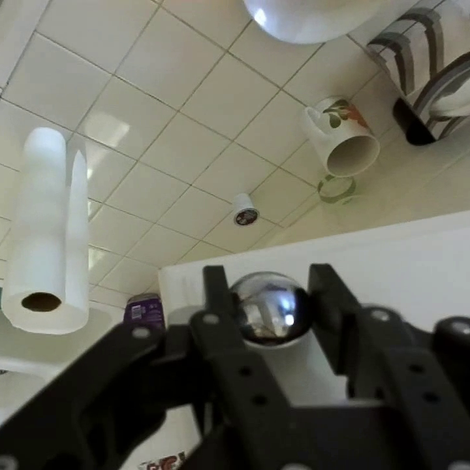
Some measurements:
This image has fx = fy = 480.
1. Plotting raw top-origin pixel (x, y) centers on a standard y-up chart, which point sits nearer the chart's bottom, the shiny round knob near <273, 318> or the mug near <345, 142>?
The mug.
2. Numbering the items starting from the image's left edge, which gets number 1, the shiny round knob near <273, 318> or the mug near <345, 142>?
The shiny round knob.
3. If pixels are streamed from the bottom row upward, does the shiny round knob near <273, 318> arrive after the mug near <345, 142>?
No.
4. To get the mug near <345, 142> sliding toward the shiny round knob near <273, 318>, which side of it do I hit, left or right, camera view?
Right.
5. If the shiny round knob near <273, 318> and the mug near <345, 142> were slid sideways until both sat on one line of sight from the camera, which would block the view of the other, the mug near <345, 142> or the shiny round knob near <273, 318>?
The shiny round knob.
6. In a depth visualization where nearer surfaces are drawn brighter, which would appear brighter, the shiny round knob near <273, 318> or the mug near <345, 142>?
The shiny round knob.
